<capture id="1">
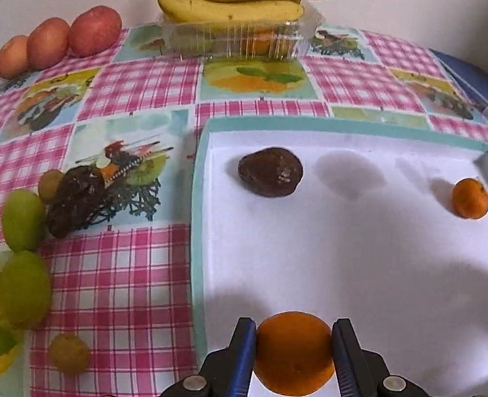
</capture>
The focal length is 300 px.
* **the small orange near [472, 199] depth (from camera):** 18.5 centimetres.
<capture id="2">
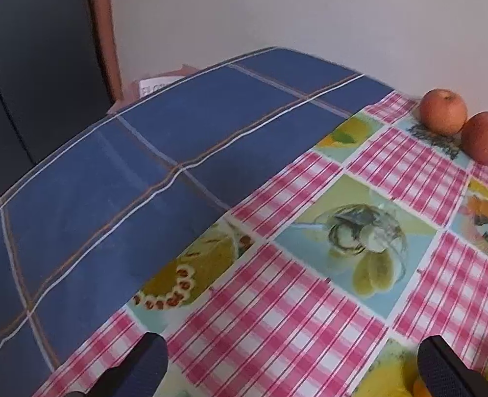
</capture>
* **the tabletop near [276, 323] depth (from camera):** 19.3 centimetres.
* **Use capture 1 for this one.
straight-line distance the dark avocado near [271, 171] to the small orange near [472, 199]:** 15.8 centimetres.
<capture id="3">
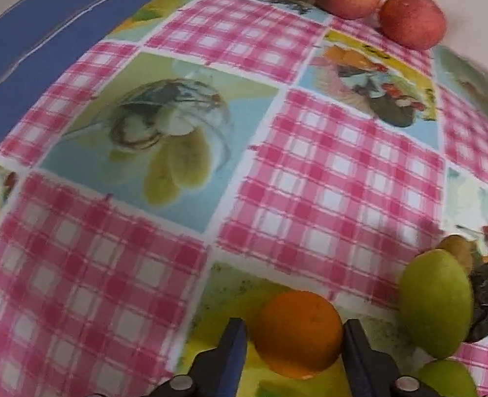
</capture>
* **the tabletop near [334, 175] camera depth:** 16.0 centimetres.
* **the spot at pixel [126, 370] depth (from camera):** 10.3 centimetres.
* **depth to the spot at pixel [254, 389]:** 10.4 centimetres.
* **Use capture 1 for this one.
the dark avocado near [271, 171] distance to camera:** 18.5 centimetres.
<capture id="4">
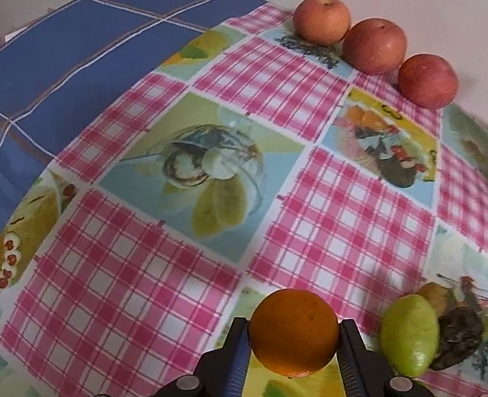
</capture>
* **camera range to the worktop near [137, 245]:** 17.0 centimetres.
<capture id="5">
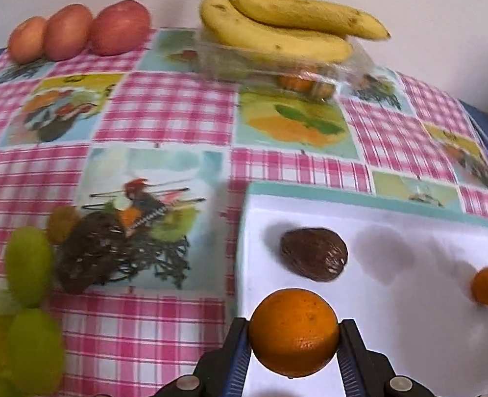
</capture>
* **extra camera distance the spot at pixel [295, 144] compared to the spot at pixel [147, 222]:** 5.3 centimetres.
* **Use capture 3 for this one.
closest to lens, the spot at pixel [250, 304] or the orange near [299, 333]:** The orange near [299, 333].
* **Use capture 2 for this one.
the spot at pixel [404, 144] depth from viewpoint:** 31.9 centimetres.
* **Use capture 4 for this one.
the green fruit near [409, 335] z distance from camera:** 13.5 centimetres.
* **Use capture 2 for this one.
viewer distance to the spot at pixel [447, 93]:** 32.1 centimetres.
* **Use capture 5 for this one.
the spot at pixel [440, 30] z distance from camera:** 33.4 centimetres.
